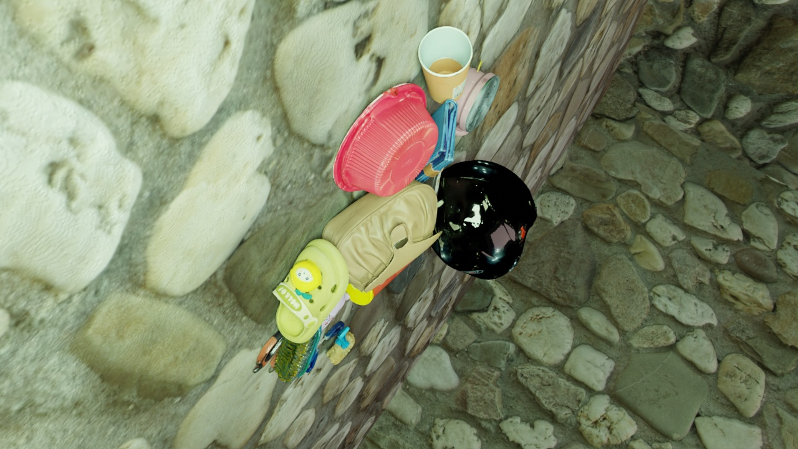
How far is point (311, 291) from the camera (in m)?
0.836
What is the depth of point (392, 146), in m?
0.819
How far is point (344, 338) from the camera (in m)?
1.203
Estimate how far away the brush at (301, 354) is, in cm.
99.6
